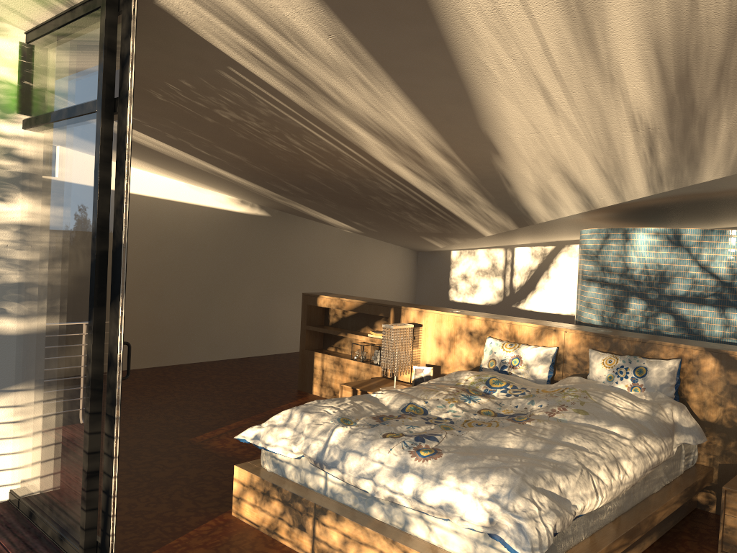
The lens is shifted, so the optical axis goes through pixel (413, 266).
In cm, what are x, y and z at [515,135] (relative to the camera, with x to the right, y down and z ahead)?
(61, -78, 375)

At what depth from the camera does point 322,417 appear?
322 centimetres

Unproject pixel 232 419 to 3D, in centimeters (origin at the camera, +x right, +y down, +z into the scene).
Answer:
(-147, 124, 519)

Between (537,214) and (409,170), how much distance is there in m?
1.54

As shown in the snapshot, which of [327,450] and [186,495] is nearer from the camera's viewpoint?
[327,450]

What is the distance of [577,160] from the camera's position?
4070 mm

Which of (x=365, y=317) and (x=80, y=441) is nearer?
(x=80, y=441)

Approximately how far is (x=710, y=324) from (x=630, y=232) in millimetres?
915

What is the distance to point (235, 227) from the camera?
7.75m

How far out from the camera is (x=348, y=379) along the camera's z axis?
5872 millimetres

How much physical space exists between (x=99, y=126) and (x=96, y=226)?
1.40 ft

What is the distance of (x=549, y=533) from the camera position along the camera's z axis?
227 centimetres

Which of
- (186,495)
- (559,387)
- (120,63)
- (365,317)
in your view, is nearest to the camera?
(120,63)

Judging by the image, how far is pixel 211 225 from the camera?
7.51 metres

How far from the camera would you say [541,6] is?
229cm

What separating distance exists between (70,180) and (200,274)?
15.2 feet

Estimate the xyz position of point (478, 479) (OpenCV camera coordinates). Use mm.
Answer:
(256, 839, 2507)

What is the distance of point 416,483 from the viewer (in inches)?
103

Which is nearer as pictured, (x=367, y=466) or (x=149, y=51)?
(x=367, y=466)

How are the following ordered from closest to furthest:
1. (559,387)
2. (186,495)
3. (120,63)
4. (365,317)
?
1. (120,63)
2. (186,495)
3. (559,387)
4. (365,317)

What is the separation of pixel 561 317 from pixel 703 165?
503cm

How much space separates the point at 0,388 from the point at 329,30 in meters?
2.52

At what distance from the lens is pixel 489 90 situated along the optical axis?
3137mm
